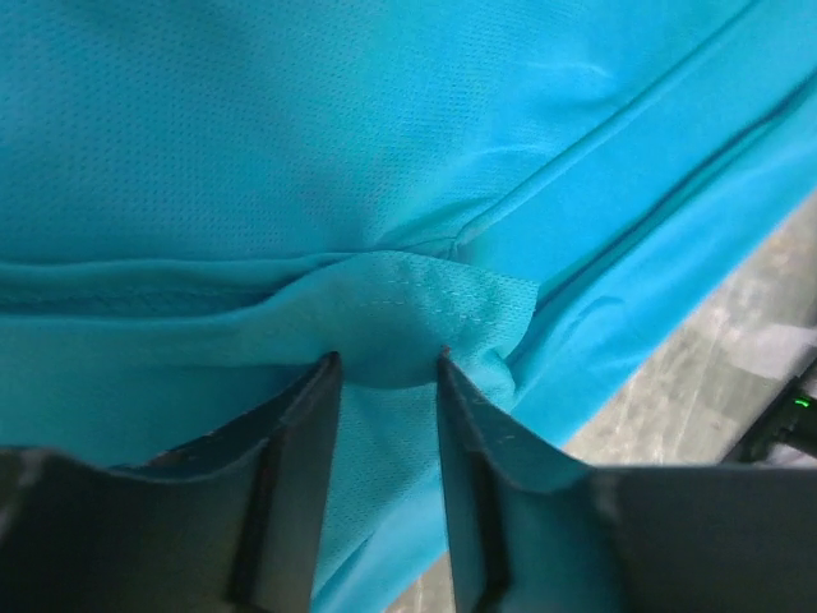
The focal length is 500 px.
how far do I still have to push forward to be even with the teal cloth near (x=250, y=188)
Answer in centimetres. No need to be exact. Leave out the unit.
2
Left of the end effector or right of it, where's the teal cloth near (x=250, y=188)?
left
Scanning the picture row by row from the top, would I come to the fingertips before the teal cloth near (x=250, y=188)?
no
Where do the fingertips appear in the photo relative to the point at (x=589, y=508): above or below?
above
